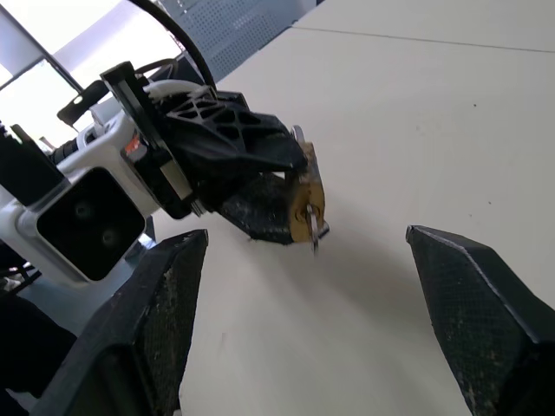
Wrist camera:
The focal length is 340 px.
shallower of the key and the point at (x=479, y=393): The point at (x=479, y=393)
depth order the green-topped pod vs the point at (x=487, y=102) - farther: Can't see any green-topped pod
